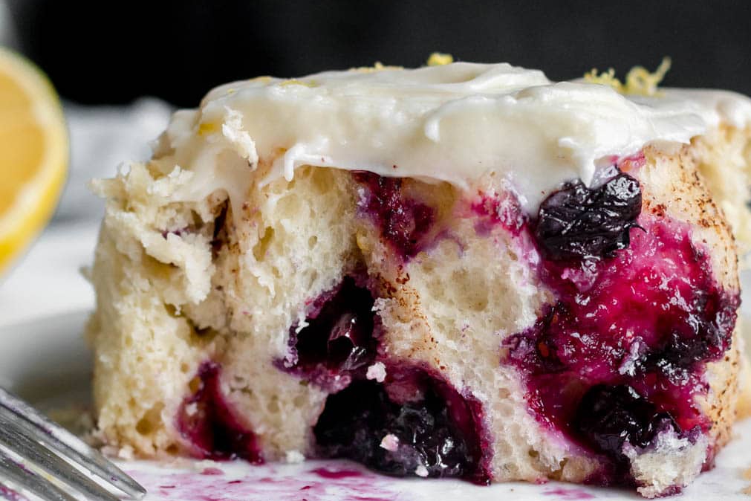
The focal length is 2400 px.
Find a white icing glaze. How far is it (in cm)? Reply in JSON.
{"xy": [436, 125], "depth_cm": 25.9}
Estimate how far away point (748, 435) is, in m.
0.279
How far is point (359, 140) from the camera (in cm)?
26.3
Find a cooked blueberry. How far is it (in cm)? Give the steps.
Location: (401, 428)
Opposite edges: (319, 416), (478, 438)
Apparent size = √((478 - 319)² + (438 - 416)²) = 161 px
True size ≈ 1.8 cm
Depth = focal length · true size / apparent size = 2400 · 1.8 / 161 = 26.8 cm
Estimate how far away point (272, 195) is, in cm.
26.9
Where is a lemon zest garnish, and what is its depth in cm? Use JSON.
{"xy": [634, 79], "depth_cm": 28.7}
